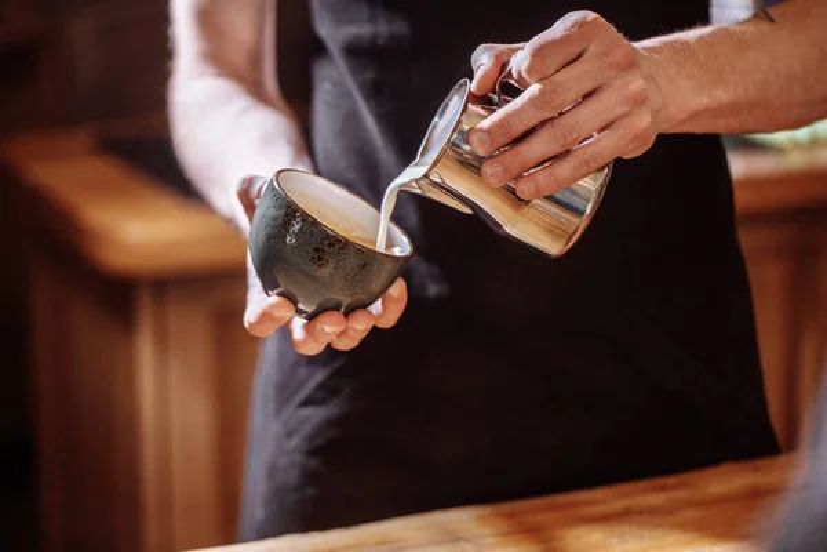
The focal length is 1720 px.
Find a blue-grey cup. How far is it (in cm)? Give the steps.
Position in the image: (321, 246)
Edges: (257, 206), (389, 287)
Size in pixels = √((389 - 257)² + (287 - 206)²) = 155 px
Actual size ≈ 8.8 cm
Depth = focal length × actual size / size in pixels = 1720 × 8.8 / 155 = 97.7 cm
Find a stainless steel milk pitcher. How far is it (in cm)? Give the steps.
Position in the image: (488, 202)
Edges: (427, 133), (579, 235)
Size in pixels = √((579 - 427)² + (235 - 133)²) = 183 px
Actual size ≈ 10.4 cm
Depth = focal length × actual size / size in pixels = 1720 × 10.4 / 183 = 97.7 cm
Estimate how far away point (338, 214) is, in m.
1.048
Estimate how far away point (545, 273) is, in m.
1.185
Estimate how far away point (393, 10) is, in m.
1.173
